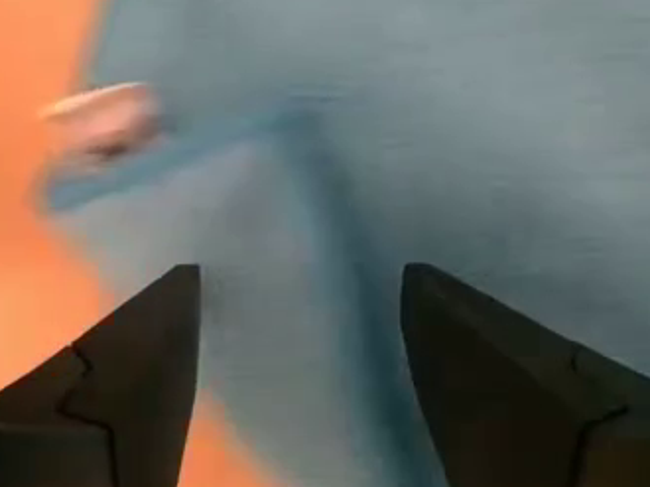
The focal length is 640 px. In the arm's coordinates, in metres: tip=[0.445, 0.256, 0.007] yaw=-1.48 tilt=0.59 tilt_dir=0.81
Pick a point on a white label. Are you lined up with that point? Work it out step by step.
White label: at (99, 117)
Going straight down, the gripper lands at: (338, 281)
Offset right in the picture ≈ -0.054 m
Offset up in the picture ≈ 0.035 m
Picture right, in the arm's axes = (cos(yaw), sin(yaw)) = (cos(-1.48), sin(-1.48)) = (0.091, -0.996)
Picture up, in the arm's axes = (-sin(yaw), cos(yaw)) = (0.996, 0.091)
Move = offset right × picture right + offset up × picture up = -0.054 × (0.091, -0.996) + 0.035 × (0.996, 0.091) = (0.030, 0.057) m
Target = tip + move = (0.445, 0.256) + (0.030, 0.057) = (0.475, 0.313) m
Distance to move = √(0.030² + 0.057²) = 0.064 m
Lined up (within 0.02 m)? 0.064 ≥ 0.02, so no
